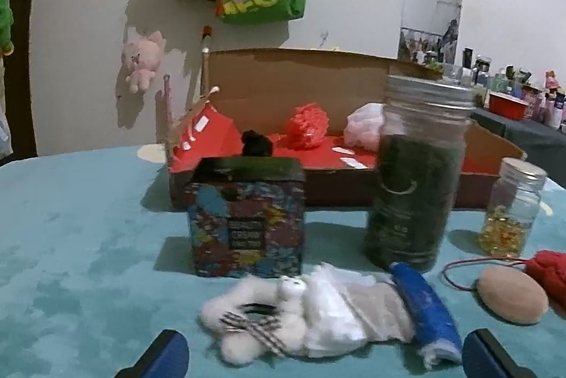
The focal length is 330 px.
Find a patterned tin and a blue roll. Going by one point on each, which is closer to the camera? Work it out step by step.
Patterned tin: at (248, 218), depth ≈ 18.2 cm
Blue roll: at (427, 311), depth ≈ 16.2 cm
Comparison: 16.2 < 18.2
Answer: blue roll
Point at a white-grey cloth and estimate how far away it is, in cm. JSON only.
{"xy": [357, 314], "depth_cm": 16.2}
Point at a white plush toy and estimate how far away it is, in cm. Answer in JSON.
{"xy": [264, 322], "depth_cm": 15.1}
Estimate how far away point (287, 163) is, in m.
0.198
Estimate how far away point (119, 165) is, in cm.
36.5
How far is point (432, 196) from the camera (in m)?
0.193
